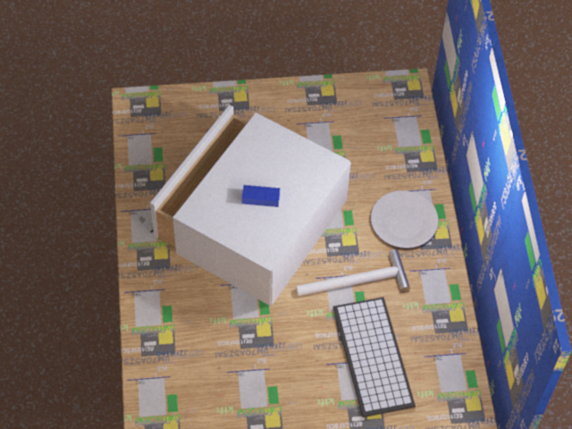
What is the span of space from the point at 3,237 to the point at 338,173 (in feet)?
4.338

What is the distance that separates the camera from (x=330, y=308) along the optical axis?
3348mm

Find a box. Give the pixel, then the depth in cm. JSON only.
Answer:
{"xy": [261, 196], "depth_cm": 328.2}

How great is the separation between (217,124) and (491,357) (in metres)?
0.902

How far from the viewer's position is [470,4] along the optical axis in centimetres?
327.6

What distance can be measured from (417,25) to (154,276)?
1.725 metres

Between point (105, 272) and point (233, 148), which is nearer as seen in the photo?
point (233, 148)

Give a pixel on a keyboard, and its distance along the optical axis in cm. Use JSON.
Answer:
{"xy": [374, 357], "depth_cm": 326.4}

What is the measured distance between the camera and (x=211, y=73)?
4.554 meters

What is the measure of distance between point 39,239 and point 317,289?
1.195m

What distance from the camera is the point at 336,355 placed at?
3280 millimetres

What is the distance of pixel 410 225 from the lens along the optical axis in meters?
3.478

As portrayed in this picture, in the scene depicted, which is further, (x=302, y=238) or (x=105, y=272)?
(x=105, y=272)

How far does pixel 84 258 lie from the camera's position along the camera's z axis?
415.9 cm

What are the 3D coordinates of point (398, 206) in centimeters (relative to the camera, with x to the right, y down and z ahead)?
(29.2, -2.0, 350.8)

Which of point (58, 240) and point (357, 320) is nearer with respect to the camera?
point (357, 320)

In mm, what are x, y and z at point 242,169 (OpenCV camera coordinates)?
(-108, -112, 3358)

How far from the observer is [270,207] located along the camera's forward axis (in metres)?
3.299

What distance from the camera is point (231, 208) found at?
3.295 metres
